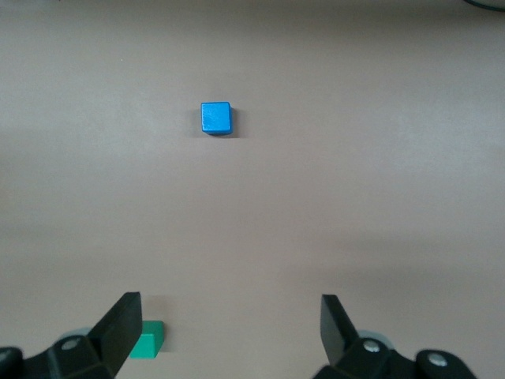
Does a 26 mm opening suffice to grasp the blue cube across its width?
no
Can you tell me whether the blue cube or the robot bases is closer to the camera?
the robot bases
